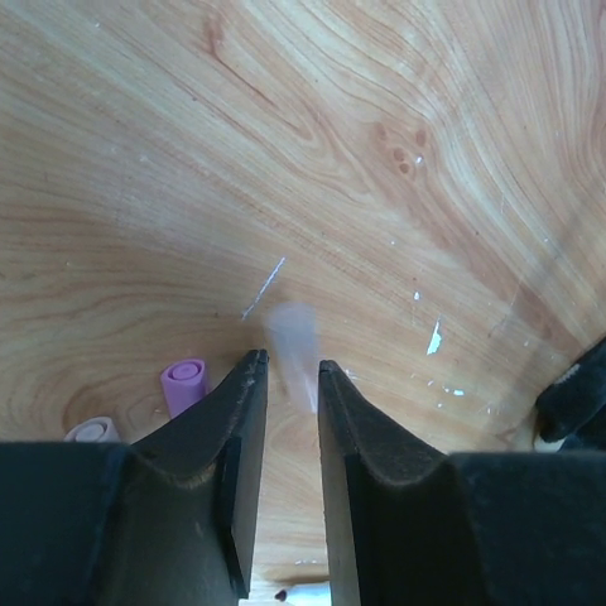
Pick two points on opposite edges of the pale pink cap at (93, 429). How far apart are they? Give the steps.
Real size ~ 1.1 cm
Edge pixels: (71, 429), (116, 429)
Apparent size = 116 - 71 = 45 px
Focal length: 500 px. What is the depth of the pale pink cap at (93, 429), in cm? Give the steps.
Depth = focal length * real size / apparent size = 500 * 1.1 / 45 = 12.2 cm
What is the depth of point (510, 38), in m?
0.170
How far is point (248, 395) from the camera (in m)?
0.109
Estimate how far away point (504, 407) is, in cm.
26.8
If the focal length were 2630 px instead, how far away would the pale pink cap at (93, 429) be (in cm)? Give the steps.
Depth = focal length * real size / apparent size = 2630 * 1.1 / 45 = 64.3 cm
